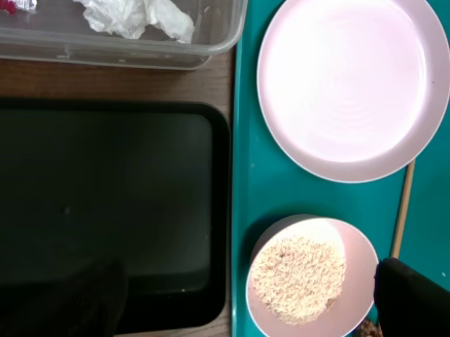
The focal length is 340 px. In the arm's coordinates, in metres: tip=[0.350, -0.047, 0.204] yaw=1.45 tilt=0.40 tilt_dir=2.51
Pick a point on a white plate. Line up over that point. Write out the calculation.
White plate: at (355, 68)
Going straight down, the gripper lands at: (203, 164)
Offset right in the picture ≈ 0.140 m
Offset up in the picture ≈ 0.089 m
Picture right, in the arm's axes = (cos(yaw), sin(yaw)) = (cos(1.45), sin(1.45)) = (0.121, 0.993)
Picture up, in the arm's axes = (-sin(yaw), cos(yaw)) = (-0.993, 0.121)
Move = offset right * picture right + offset up * picture up = 0.140 * (0.121, 0.993) + 0.089 * (-0.993, 0.121) = (-0.071, 0.150) m
Goal = tip + move = (0.350, -0.047) + (-0.071, 0.150) = (0.279, 0.103) m
Distance to move = sqrt((-0.071)^2 + 0.150^2) = 0.166 m
Lined up before moving (within 0.02 m)? 0.166 >= 0.02, so no
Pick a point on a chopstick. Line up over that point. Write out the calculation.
Chopstick: at (401, 222)
Going straight down, the gripper lands at: (203, 164)
Offset right in the picture ≈ 0.201 m
Offset up in the picture ≈ -0.064 m
Picture right, in the arm's axes = (cos(yaw), sin(yaw)) = (cos(1.45), sin(1.45)) = (0.121, 0.993)
Picture up, in the arm's axes = (-sin(yaw), cos(yaw)) = (-0.993, 0.121)
Move = offset right * picture right + offset up * picture up = 0.201 * (0.121, 0.993) + (-0.064) * (-0.993, 0.121) = (0.088, 0.192) m
Goal = tip + move = (0.350, -0.047) + (0.088, 0.192) = (0.438, 0.145) m
Distance to move = sqrt(0.088^2 + 0.192^2) = 0.211 m
Lined up before moving (within 0.02 m)? 0.211 >= 0.02, so no
